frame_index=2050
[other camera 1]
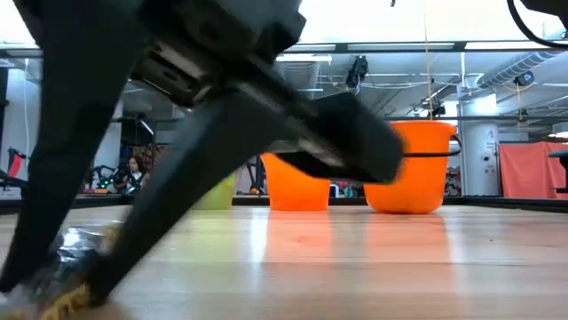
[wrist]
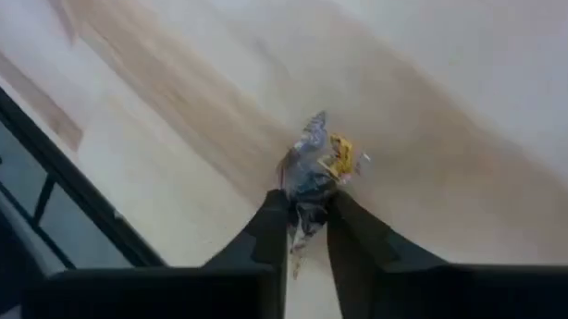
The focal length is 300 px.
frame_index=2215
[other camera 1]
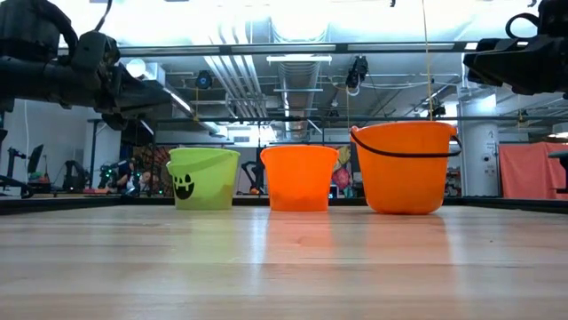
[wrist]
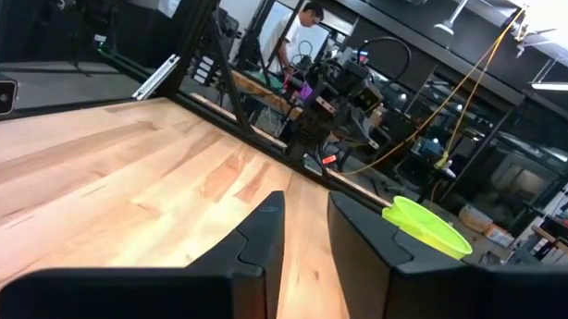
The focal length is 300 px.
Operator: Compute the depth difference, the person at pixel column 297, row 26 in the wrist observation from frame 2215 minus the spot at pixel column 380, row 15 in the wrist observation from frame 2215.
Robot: Close to -131.6 centimeters.
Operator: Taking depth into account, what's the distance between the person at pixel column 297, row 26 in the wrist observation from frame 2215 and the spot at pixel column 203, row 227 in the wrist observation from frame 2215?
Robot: The distance is about 300.0 centimeters.
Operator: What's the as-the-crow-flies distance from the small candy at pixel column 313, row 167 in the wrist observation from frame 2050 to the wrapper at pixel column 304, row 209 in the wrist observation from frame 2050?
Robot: Estimated: 1.4 centimeters.
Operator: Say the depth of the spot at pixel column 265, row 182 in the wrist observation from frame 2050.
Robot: Looks like 11.3 centimeters.
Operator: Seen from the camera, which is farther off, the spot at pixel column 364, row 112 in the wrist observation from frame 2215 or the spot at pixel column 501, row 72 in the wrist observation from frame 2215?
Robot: The spot at pixel column 501, row 72 in the wrist observation from frame 2215, I'd say.
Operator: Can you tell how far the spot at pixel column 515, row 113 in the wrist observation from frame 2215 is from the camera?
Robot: That's 421.1 centimeters.
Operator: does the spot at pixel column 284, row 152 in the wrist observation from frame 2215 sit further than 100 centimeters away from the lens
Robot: no
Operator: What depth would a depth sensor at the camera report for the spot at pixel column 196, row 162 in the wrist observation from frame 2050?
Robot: About 12.4 centimeters from the camera.
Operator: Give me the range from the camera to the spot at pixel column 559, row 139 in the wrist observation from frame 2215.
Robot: 415.3 centimeters.
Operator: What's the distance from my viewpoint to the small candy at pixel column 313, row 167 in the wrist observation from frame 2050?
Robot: The depth is 9.7 centimeters.
